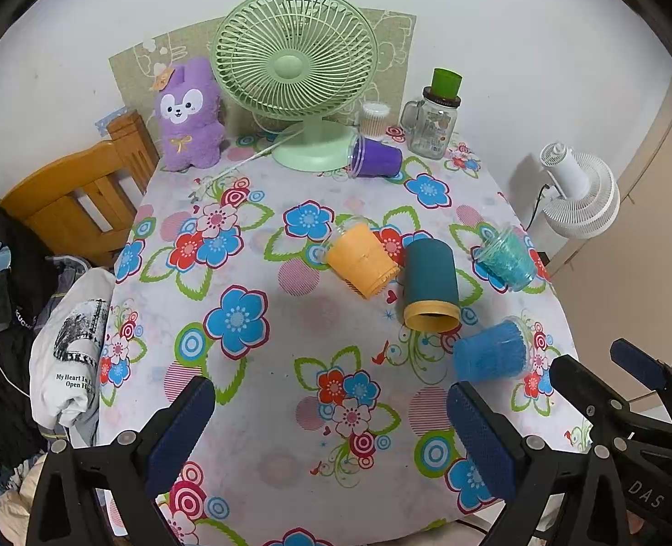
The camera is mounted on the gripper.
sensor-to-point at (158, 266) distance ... 367 millimeters
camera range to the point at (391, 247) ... 395 millimeters
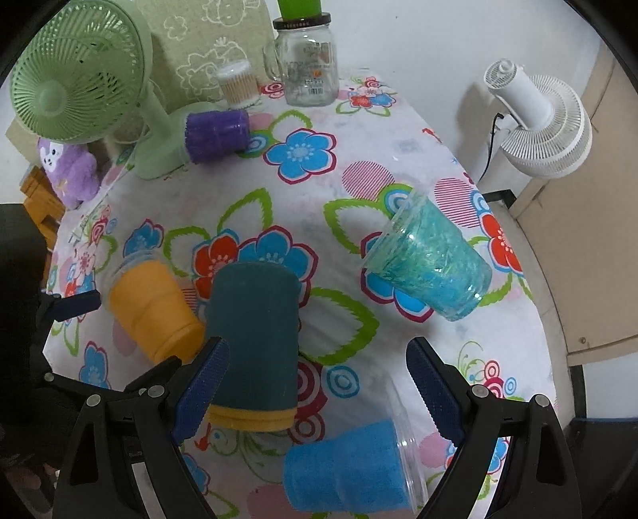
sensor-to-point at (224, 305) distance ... 149 millimeters
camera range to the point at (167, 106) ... 316 millimeters
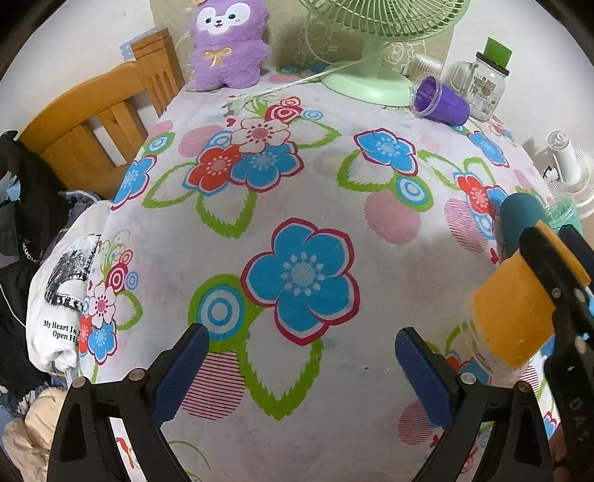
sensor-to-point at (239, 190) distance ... 213 millimeters
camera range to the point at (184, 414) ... 119 millimeters
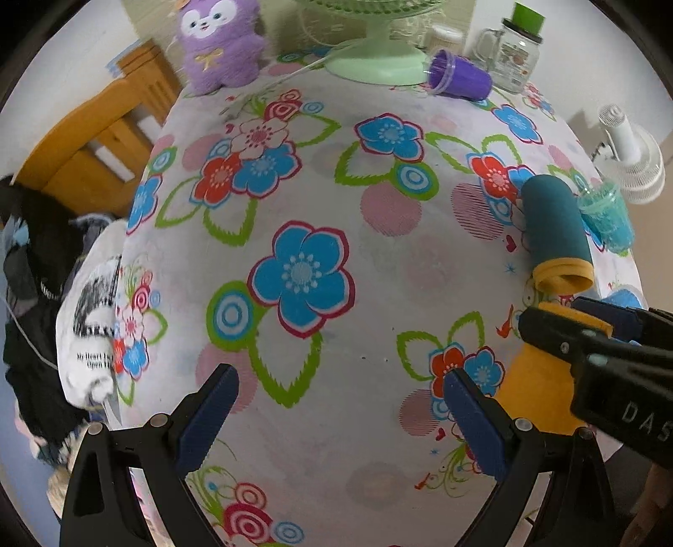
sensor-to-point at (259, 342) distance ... 194 millimeters
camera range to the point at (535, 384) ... 96 millimeters
